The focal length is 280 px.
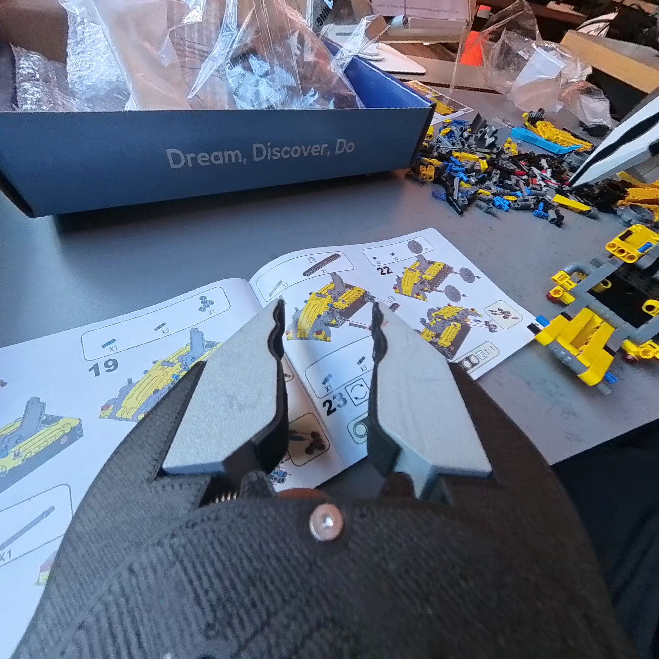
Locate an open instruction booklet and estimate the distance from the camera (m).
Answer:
(410, 285), 0.207 m

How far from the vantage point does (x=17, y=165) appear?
144 mm

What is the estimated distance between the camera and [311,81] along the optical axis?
0.268 m

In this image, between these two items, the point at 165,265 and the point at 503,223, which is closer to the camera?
the point at 165,265

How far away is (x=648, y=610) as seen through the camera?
182 mm

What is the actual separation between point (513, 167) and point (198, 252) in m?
0.383

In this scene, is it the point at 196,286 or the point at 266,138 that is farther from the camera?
the point at 266,138

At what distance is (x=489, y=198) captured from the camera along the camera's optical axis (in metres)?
0.294

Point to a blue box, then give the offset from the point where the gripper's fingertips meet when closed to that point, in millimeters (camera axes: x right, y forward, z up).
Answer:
[214,157], offset (-79, 37, 103)

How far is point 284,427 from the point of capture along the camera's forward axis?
0.259 ft

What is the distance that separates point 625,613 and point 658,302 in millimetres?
214

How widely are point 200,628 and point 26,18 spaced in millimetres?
426

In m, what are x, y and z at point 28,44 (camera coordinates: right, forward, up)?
(-0.256, 0.235, 0.242)

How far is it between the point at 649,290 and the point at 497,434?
0.249m

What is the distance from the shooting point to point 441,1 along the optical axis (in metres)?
0.434

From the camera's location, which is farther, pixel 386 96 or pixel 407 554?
pixel 386 96

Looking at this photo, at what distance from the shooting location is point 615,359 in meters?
0.203

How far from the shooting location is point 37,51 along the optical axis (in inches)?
9.36

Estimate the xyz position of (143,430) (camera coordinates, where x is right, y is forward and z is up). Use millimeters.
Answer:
(-47, 69, -25)
